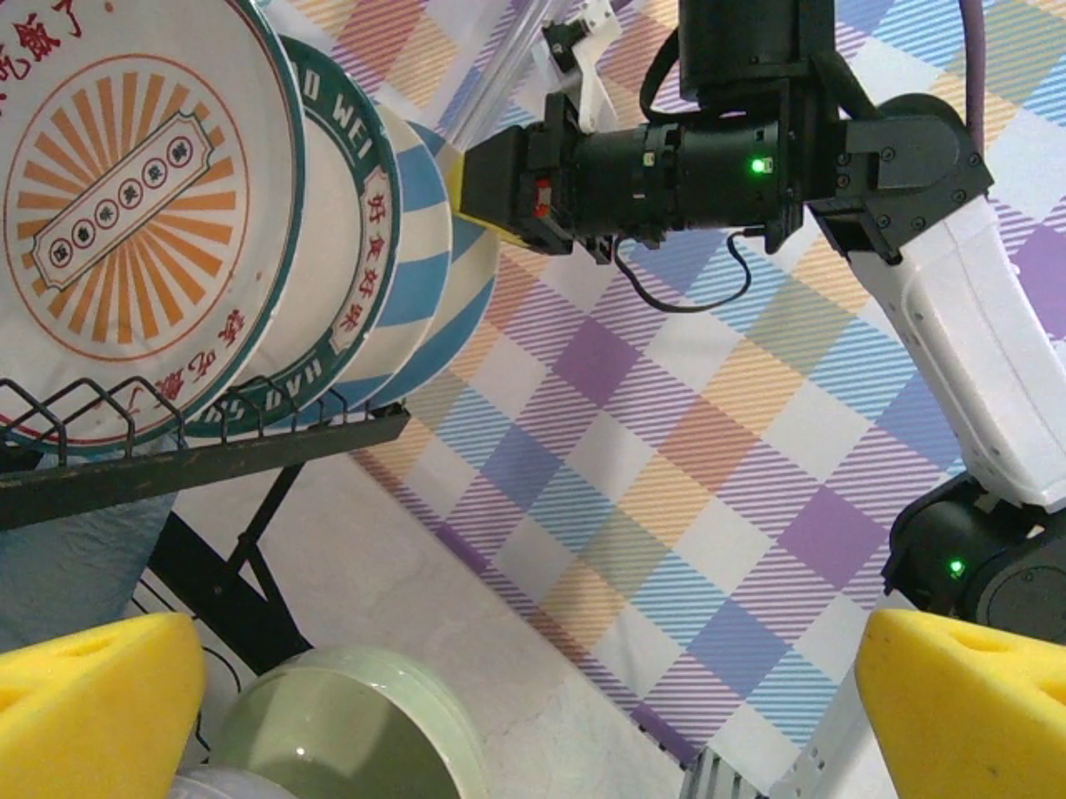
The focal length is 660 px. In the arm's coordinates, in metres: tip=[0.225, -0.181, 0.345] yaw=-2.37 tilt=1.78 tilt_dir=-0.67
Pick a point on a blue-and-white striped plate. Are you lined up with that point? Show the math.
Blue-and-white striped plate: at (475, 245)
Going straight down, the gripper lands: below the picture
Error right in the picture ≈ -0.058 m
Error up in the picture ≈ 0.312 m
Picture right, in the arm's axes = (cos(yaw), sin(yaw)) = (cos(-2.37), sin(-2.37)) = (-0.717, -0.697)
Picture up, in the arm's axes = (-sin(yaw), cos(yaw)) = (0.697, -0.717)
Move = error right * picture right + error up * picture up = -0.058 * (-0.717, -0.697) + 0.312 * (0.697, -0.717) = (0.259, -0.183) m
Target = tip + move = (0.225, -0.181) + (0.259, -0.183) = (0.484, -0.364) m
Distance to move = sqrt(0.259^2 + (-0.183)^2) = 0.317 m
Lined up (within 0.02 m)? 0.317 >= 0.02, so no
